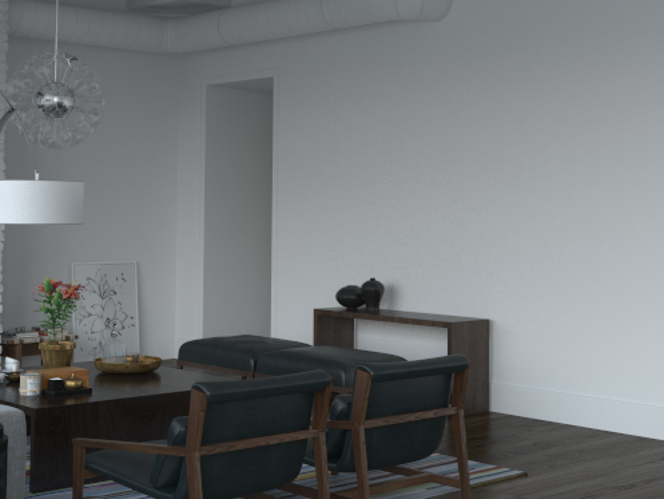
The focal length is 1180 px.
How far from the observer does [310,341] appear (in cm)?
944

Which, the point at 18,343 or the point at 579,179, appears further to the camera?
the point at 18,343

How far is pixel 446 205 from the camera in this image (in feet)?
27.4

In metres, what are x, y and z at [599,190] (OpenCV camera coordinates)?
(1.67, -0.37, 7.39)

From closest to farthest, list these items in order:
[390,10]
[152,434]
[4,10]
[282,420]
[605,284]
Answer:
[282,420], [152,434], [605,284], [390,10], [4,10]

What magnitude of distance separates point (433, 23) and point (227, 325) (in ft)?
12.0

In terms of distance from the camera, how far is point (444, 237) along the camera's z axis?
8.37 m

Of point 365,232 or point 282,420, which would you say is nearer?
point 282,420

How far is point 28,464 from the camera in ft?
20.6

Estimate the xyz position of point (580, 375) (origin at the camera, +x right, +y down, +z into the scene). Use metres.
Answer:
(1.56, 0.78, 7.53)

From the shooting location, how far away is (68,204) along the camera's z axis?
554cm

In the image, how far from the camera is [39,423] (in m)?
5.66

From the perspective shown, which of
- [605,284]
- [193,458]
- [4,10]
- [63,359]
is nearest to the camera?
[193,458]

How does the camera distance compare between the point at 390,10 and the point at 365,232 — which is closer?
the point at 390,10

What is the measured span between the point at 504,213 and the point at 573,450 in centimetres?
181

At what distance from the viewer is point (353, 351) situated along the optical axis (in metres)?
7.37

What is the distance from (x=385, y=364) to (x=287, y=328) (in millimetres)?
4607

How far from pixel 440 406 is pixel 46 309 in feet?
7.94

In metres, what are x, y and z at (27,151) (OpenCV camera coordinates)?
(-2.51, -0.80, 9.75)

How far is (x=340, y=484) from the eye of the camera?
5.87 m

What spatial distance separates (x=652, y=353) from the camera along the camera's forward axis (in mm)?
7143

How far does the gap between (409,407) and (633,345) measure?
2.47 metres

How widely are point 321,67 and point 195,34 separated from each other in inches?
48.4
